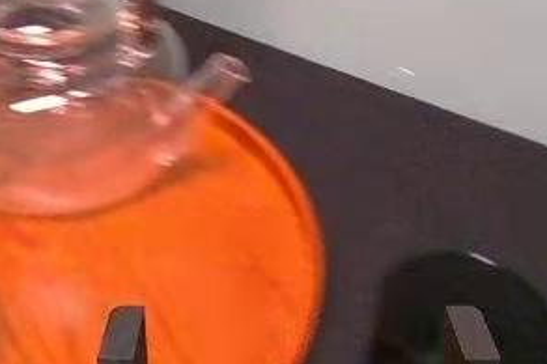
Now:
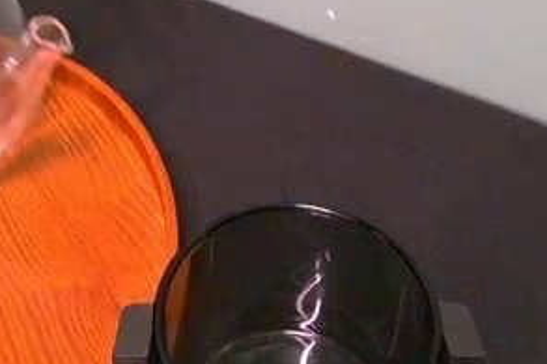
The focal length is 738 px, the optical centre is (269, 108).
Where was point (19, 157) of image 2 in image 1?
[175, 171]
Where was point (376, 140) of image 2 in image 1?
[450, 171]
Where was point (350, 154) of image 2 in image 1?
[430, 180]
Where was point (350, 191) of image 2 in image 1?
[434, 207]
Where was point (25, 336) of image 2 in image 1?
[197, 299]
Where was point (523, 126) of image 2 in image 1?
out of view
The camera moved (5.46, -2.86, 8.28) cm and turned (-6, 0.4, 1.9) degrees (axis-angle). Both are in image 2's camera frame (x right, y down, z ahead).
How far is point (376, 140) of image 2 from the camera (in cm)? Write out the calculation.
In image 1: (450, 171)
Lens distortion: small
Without the rotation = (450, 171) rotated by (6, -0.4, -1.9) degrees = (445, 88)
Disparity in x = 445 − 376 = 69 px
Pixels from centre = 445 − 269 = 176 px
Depth = (focal length × move right − pixels from centre × move ahead) / disparity = (738 × 5.46 − 176 × 8.28) / 69 = (4029.48 − 1457.28) / 69 = 2572.2 / 69 = 37.3 cm
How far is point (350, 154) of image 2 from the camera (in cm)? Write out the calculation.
In image 1: (430, 180)
Lens distortion: small
Without the rotation = (430, 180) rotated by (6, -0.4, -1.9) degrees = (425, 97)
Disparity in x = 425 − 350 = 75 px
Pixels from centre = 425 − 269 = 156 px
Depth = (focal length × move right − pixels from centre × move ahead) / disparity = (738 × 5.46 − 156 × 8.28) / 75 = (4029.48 − 1291.68) / 75 = 2737.8 / 75 = 36.5 cm
